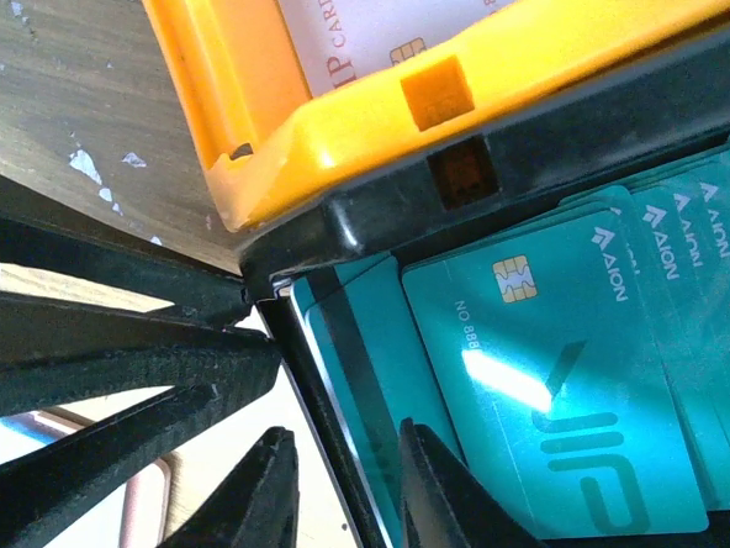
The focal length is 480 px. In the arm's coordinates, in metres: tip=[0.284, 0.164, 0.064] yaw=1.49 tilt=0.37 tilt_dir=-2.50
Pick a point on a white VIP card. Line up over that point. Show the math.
White VIP card: pixel (350, 33)
Spot straight below the gripper: (358, 431)
Error right in the image ≈ -0.008 m
Error up in the image ≈ 0.089 m
Image right, in the arm's axes = (cos(yaw), sin(yaw)) = (cos(1.49), sin(1.49)) = (0.081, 0.997)
Image up, in the arm's axes = (-sin(yaw), cos(yaw)) = (-0.997, 0.081)
Move = error right × image right + error up × image up = -0.008 × (0.081, 0.997) + 0.089 × (-0.997, 0.081) = (-0.089, -0.001) m
New position = tip + move = (0.284, 0.164) + (-0.089, -0.001) = (0.195, 0.163) m
Length of the move = √((-0.089)² + (-0.001)²) = 0.089 m
Already lined up (within 0.02 m)? 0.089 ≥ 0.02, so no
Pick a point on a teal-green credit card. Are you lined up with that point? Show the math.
Teal-green credit card: pixel (532, 320)
Spot straight below the gripper: (358, 431)
Error right in the image ≈ 0.038 m
Error up in the image ≈ 0.020 m
Image right, in the arm's axes = (cos(yaw), sin(yaw)) = (cos(1.49), sin(1.49)) = (0.081, 0.997)
Image up, in the arm's axes = (-sin(yaw), cos(yaw)) = (-0.997, 0.081)
Move = error right × image right + error up × image up = 0.038 × (0.081, 0.997) + 0.020 × (-0.997, 0.081) = (-0.017, 0.040) m
New position = tip + move = (0.284, 0.164) + (-0.017, 0.040) = (0.267, 0.204) m
Length of the move = √((-0.017)² + 0.040²) = 0.043 m
Lined up (within 0.02 m)? 0.043 ≥ 0.02, so no
